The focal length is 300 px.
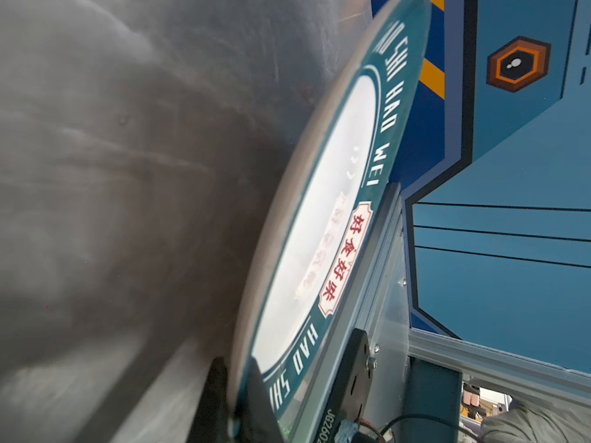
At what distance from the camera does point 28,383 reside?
62mm

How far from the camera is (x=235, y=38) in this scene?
0.386 ft

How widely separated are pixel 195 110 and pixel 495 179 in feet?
1.293

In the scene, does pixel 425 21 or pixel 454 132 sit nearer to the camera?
pixel 425 21

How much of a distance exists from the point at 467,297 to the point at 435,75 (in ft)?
1.021

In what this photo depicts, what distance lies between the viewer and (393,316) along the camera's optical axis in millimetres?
457

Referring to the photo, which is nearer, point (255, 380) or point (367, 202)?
point (255, 380)

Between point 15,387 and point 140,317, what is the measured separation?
33 millimetres

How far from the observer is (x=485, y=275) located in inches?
18.94

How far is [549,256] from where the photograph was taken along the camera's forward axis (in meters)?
0.433

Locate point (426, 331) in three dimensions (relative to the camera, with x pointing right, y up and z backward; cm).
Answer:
(21.4, -17.4, -59.4)

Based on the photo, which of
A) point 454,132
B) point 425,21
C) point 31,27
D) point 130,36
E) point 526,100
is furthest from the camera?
point 454,132

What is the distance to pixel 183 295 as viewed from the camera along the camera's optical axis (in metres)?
0.105

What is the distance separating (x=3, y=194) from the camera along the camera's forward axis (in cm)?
5.4

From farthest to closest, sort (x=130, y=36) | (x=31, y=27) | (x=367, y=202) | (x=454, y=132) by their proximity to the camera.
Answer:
1. (x=454, y=132)
2. (x=367, y=202)
3. (x=130, y=36)
4. (x=31, y=27)

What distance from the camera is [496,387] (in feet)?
1.844

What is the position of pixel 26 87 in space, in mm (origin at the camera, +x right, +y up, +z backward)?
(-59, 28, -56)

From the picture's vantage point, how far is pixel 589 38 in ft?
1.001

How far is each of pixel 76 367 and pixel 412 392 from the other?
0.600m

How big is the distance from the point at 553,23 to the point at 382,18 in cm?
29.5

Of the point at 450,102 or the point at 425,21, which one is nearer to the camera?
the point at 425,21

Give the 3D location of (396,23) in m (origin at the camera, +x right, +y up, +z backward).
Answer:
(0.037, 0.070, -0.121)

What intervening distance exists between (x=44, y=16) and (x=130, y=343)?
0.084 metres
